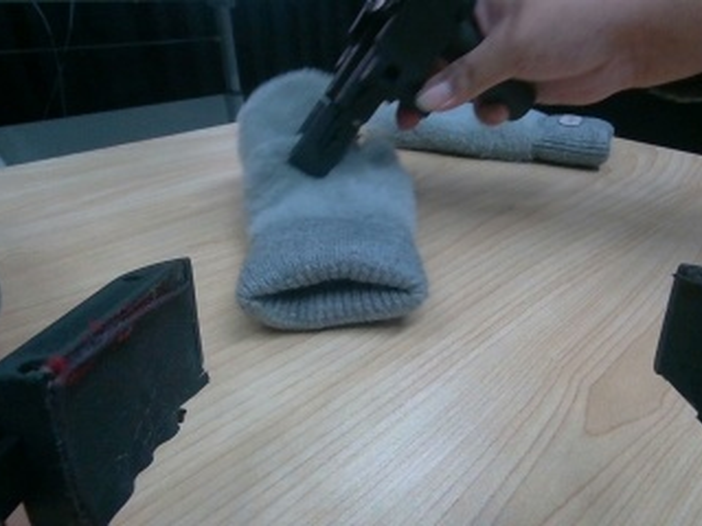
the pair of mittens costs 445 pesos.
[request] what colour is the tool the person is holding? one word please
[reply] black
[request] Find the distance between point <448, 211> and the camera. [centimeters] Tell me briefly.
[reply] That's 32.2 cm.
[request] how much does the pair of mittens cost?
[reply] 445 pesos
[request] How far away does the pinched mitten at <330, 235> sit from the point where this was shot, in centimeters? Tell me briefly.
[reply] The camera is 22.0 cm from the pinched mitten at <330, 235>.
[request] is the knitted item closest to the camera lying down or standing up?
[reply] it's lying down on the table.
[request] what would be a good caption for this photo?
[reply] a hand holds a black tool against a soft knitted item on a wooden table.
